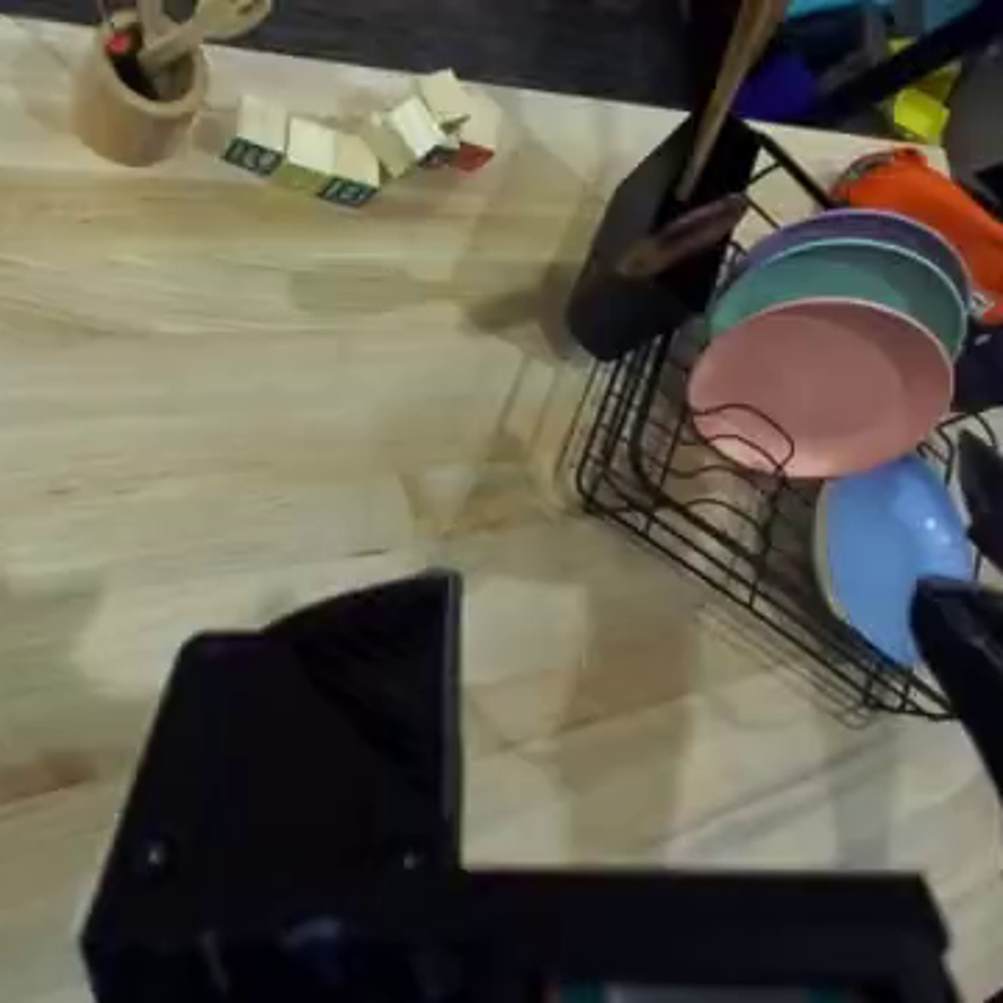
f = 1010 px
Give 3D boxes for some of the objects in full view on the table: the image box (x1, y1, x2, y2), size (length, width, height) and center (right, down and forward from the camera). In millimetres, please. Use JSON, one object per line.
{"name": "wooden cup", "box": [70, 25, 209, 167], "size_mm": [58, 41, 59], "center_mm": [-198, -211, 539]}
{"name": "wooden alphabet block", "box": [223, 95, 290, 176], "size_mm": [32, 30, 31], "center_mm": [-145, -212, 592]}
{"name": "wooden alphabet block", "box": [270, 117, 340, 195], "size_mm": [36, 26, 31], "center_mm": [-121, -203, 607]}
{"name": "wooden alphabet block", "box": [318, 134, 382, 209], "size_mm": [32, 27, 31], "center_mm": [-96, -202, 624]}

